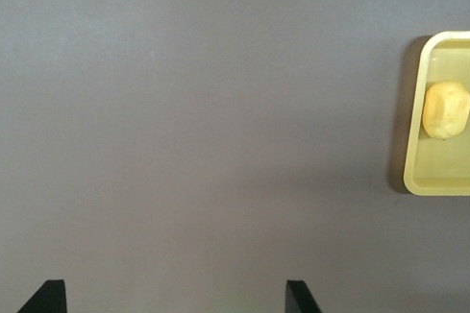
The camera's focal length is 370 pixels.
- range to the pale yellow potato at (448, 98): 56.6 centimetres.
